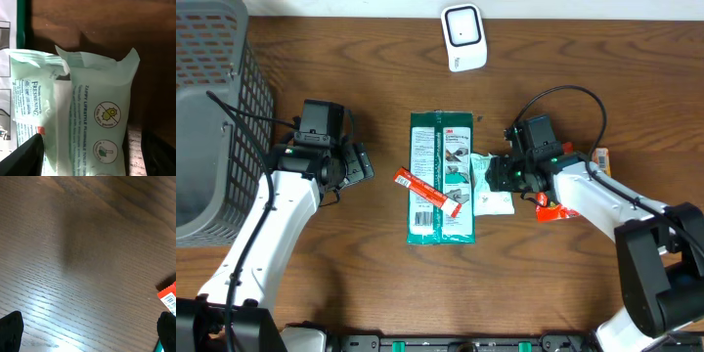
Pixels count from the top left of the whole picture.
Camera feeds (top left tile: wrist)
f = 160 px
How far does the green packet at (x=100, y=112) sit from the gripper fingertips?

2.5 centimetres.

